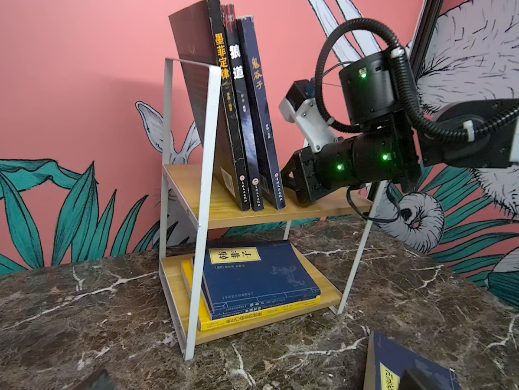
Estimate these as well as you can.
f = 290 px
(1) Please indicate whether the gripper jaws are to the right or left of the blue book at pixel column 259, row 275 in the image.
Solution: left
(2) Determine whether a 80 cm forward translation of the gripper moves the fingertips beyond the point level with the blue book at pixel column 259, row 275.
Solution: yes
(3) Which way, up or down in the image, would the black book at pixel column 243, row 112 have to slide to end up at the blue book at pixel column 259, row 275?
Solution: down
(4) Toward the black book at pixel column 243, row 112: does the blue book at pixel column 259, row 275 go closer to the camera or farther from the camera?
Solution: closer
